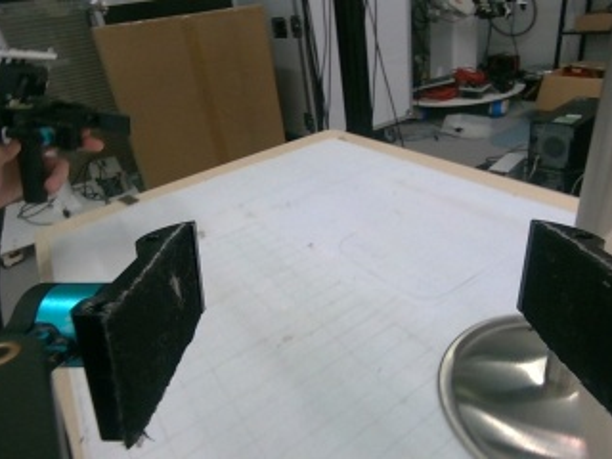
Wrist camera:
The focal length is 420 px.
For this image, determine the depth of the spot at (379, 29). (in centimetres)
~232.9 cm
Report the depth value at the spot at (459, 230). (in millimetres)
~450 mm
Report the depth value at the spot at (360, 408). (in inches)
~11.0 in
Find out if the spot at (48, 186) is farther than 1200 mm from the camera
nope
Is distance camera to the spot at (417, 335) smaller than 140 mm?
nope
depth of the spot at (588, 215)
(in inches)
~7.7 in
